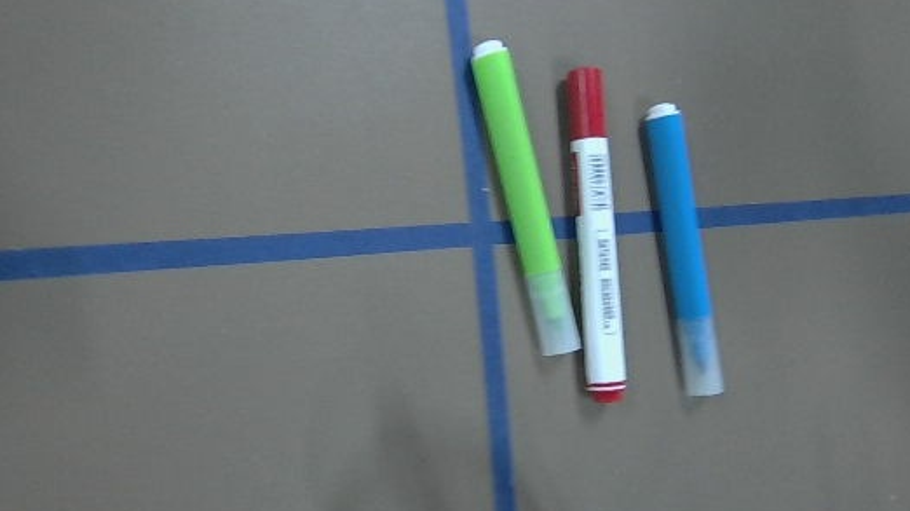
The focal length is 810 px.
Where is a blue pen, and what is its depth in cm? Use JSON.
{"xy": [666, 143], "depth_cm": 36.5}
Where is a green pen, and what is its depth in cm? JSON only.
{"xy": [492, 68], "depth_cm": 33.1}
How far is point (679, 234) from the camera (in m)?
0.36
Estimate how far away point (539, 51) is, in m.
0.35
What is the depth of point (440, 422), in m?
0.32
